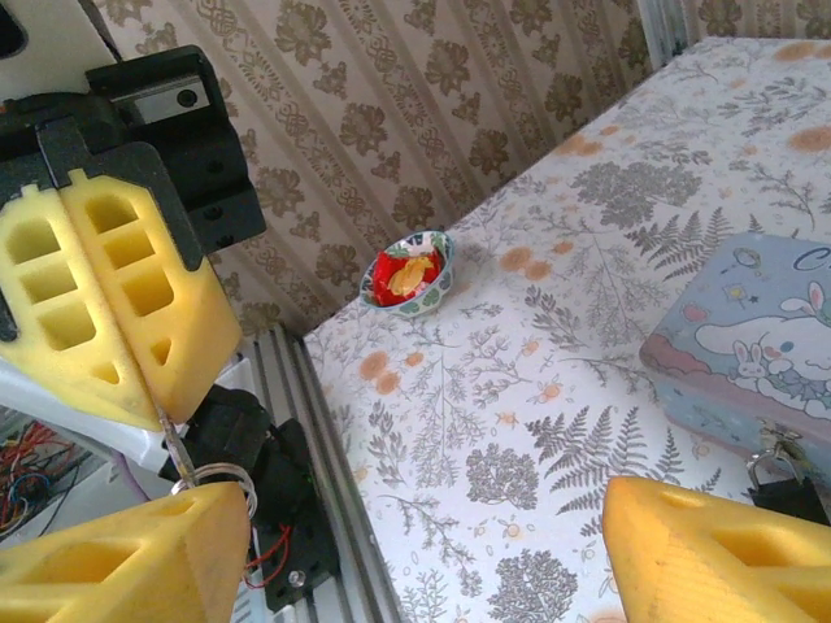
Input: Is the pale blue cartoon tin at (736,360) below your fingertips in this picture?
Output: No.
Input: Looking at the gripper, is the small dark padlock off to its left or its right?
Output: Right.
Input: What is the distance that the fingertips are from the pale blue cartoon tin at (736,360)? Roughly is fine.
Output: 28 centimeters.
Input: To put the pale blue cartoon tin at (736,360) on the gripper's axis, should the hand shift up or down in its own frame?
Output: Down.
